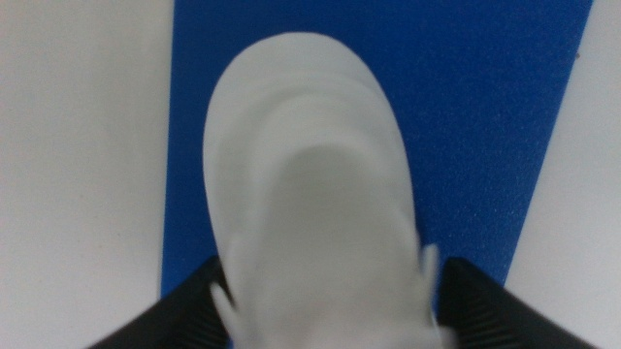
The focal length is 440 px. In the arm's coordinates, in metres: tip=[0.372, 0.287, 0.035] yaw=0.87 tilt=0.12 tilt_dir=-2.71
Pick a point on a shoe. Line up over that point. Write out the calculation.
Shoe: at (310, 195)
Spot straight below the gripper: (335, 285)
Error right in the picture ~ -0.008 m
Error up in the picture ~ 0.023 m
Picture right, in the arm's axes = (cos(yaw), sin(yaw)) = (cos(0.87), sin(0.87)) = (0.645, 0.764)
Picture up, in the arm's axes = (-sin(yaw), cos(yaw)) = (-0.764, 0.645)
Move = error right * picture right + error up * picture up = -0.008 * (0.645, 0.764) + 0.023 * (-0.764, 0.645) = (-0.023, 0.009) m
Goal = tip + move = (0.372, 0.287) + (-0.023, 0.009) = (0.349, 0.296) m
Length of the move = sqrt((-0.023)**2 + 0.009**2) = 0.025 m
Already lined up (within 0.02 m)? 0.025 >= 0.02, so no
